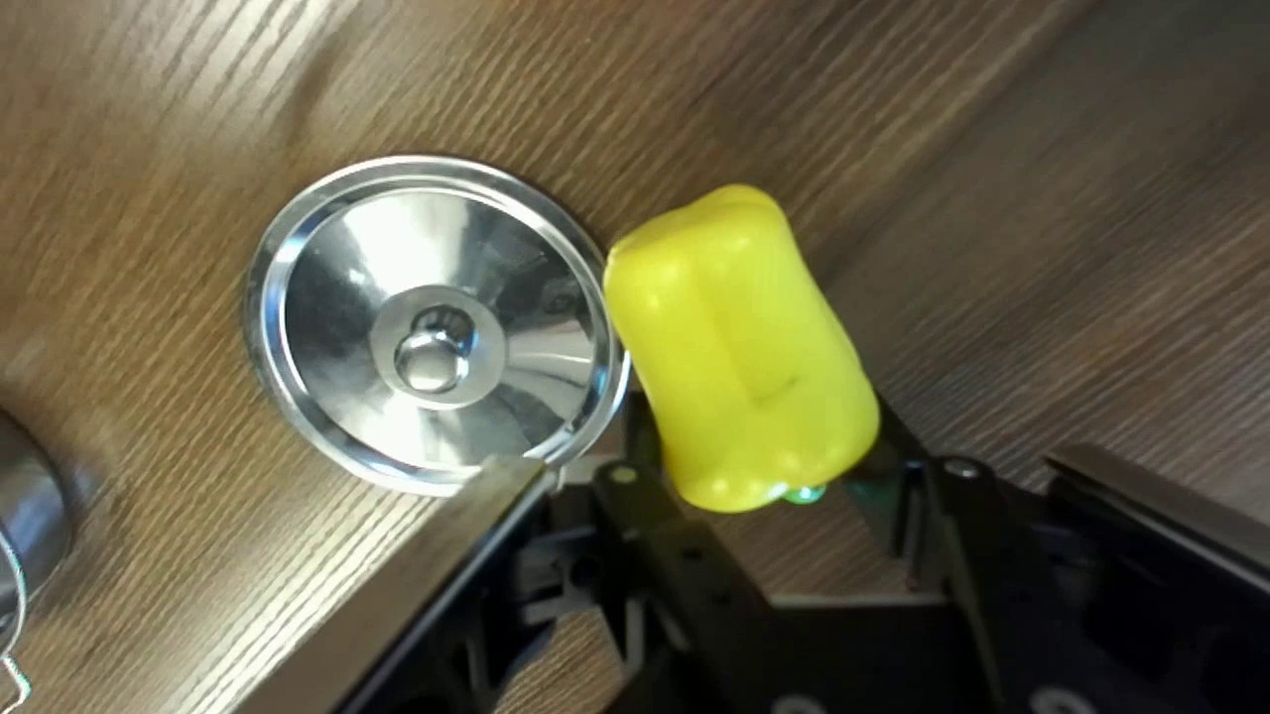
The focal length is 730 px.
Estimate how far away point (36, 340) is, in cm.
19.6
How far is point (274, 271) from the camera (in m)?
0.183
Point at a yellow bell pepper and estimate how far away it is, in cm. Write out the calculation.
Location: (739, 346)
Opposite edges: (672, 211), (804, 504)
Size in the image = √((804 − 672)² + (504 − 211)²) = 321 px
Actual size ≈ 6.7 cm
Depth = focal length × actual size ÷ size in the image = 730 × 6.7 ÷ 321 = 15.2 cm
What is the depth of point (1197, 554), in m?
0.102
